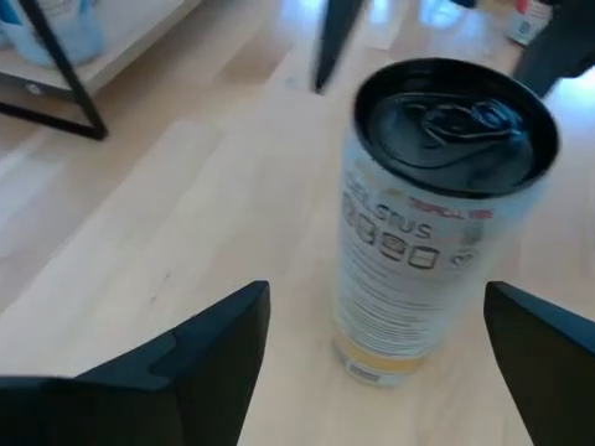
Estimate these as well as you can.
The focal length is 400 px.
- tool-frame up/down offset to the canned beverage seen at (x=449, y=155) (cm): up by 3.7
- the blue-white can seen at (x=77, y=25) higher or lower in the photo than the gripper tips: higher
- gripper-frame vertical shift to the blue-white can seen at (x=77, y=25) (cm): up by 9.3
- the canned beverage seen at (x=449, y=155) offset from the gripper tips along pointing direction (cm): 0.7
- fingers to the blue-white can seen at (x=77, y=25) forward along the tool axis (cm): 20.6
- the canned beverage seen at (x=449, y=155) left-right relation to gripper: right
